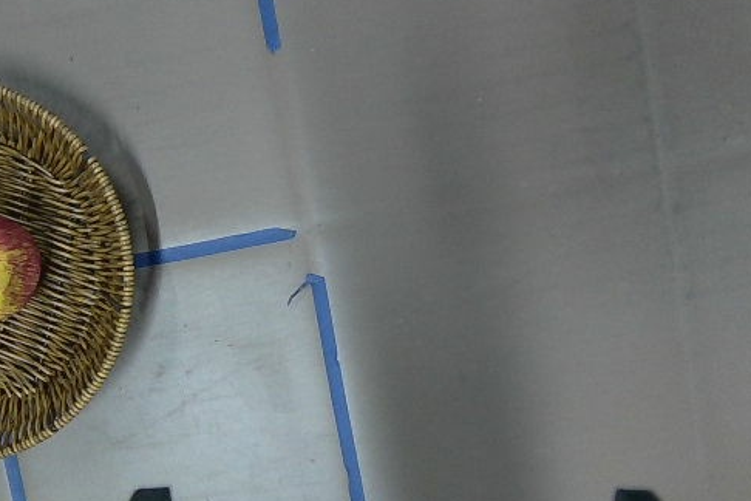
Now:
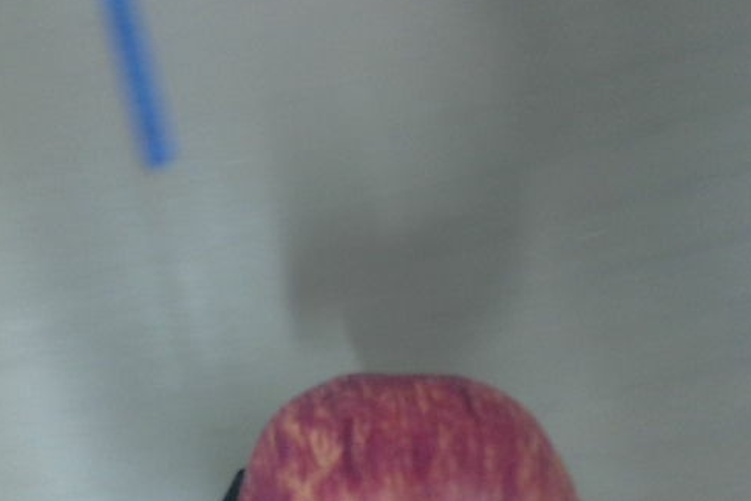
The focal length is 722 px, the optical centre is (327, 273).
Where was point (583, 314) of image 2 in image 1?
[391, 127]
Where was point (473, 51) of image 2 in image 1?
out of view
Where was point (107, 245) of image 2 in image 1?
[163, 58]
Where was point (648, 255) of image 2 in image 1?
[425, 102]
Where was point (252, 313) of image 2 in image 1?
[230, 103]
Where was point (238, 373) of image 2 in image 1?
[218, 133]
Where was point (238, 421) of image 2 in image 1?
[214, 159]
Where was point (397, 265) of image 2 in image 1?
[304, 89]
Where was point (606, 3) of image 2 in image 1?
out of view
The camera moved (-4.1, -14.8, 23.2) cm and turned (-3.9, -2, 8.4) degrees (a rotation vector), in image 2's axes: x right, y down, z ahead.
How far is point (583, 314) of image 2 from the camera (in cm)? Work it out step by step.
Match in image 1: (391, 127)
Lens distortion: small
Without the rotation = (391, 127) rotated by (3.9, 2, -8.4) degrees = (392, 65)
Disparity in y = 65 − 314 = -249 px
Pixels from centre = 65 − 273 = -208 px
Depth = (focal length × move down − pixels from centre × move ahead) / disparity = (722 × (-14.8) − (-208) × 23.2) / (-249) = (-10685.6 − (-4825.6)) / (-249) = -5860 / (-249) = 23.5 cm
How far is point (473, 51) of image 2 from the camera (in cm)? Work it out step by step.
Match in image 1: out of view, so can't triangulate
Estimated depth ≈ 21.9 cm
